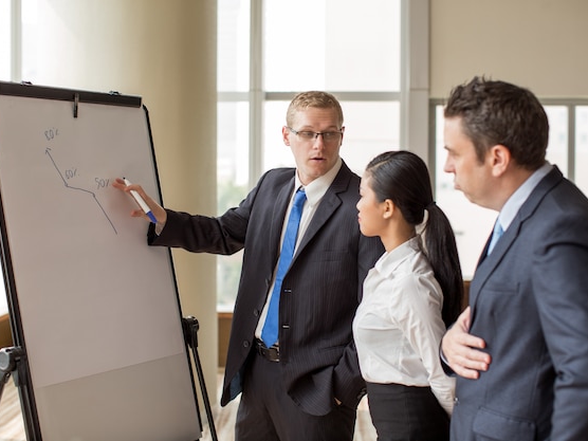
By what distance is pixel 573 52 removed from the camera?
531 centimetres

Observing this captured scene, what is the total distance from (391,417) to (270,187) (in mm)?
990

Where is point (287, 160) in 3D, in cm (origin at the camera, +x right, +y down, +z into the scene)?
(-5, -48, 558)

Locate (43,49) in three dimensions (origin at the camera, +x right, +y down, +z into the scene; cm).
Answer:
(-128, -87, 359)

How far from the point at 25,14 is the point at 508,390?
500cm

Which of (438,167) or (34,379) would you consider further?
(438,167)

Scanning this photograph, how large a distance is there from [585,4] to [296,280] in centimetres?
420

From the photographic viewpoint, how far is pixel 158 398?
2379 mm

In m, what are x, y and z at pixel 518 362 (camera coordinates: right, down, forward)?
(0.43, 0.27, 1.33)

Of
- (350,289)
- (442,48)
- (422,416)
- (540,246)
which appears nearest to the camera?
(540,246)

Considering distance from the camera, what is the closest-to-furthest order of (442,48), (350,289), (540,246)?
(540,246) < (350,289) < (442,48)

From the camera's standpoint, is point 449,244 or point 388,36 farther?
point 388,36

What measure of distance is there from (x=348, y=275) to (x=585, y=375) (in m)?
1.05

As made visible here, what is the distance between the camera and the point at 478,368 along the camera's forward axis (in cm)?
141

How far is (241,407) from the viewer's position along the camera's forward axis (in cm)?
238

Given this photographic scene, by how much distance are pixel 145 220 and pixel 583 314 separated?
1.60 m

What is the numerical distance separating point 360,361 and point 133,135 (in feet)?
3.80

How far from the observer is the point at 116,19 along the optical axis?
12.1 ft

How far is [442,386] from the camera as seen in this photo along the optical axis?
1686 millimetres

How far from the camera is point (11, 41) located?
515 centimetres

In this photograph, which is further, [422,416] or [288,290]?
[288,290]

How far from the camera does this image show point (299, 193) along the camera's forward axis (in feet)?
7.70

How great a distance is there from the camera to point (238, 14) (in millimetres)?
5535
